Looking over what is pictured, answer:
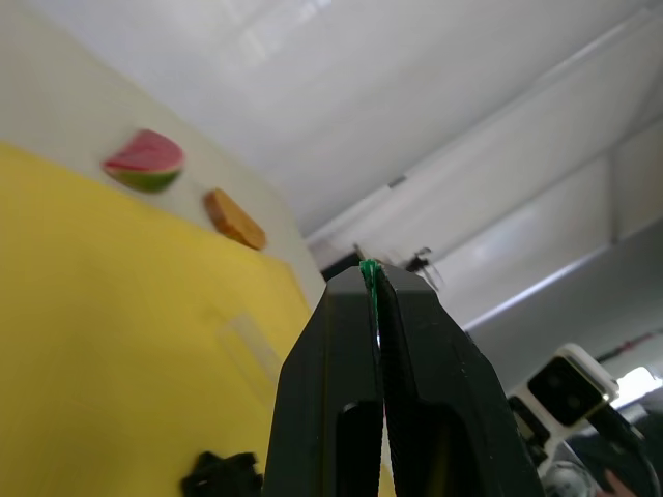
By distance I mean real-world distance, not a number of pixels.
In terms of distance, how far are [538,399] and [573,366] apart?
3.5cm

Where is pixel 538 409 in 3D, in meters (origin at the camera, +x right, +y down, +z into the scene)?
(0.151, 0.119, 0.299)

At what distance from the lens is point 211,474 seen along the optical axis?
23.8cm

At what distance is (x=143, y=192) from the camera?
0.41 metres

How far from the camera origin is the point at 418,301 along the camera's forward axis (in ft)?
0.24

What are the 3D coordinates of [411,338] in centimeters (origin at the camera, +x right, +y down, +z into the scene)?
(1.3, 1.5, 6.6)

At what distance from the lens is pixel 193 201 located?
0.54 metres

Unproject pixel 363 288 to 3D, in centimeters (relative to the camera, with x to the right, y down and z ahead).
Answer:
(0.6, 0.8, 7.9)

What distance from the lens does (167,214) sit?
0.42 meters

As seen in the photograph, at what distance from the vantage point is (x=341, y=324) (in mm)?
69

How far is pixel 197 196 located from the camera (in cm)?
57.0

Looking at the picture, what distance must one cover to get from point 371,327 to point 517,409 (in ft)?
0.95

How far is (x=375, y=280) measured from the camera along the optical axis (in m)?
0.09

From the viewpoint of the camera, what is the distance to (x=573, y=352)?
0.30 m
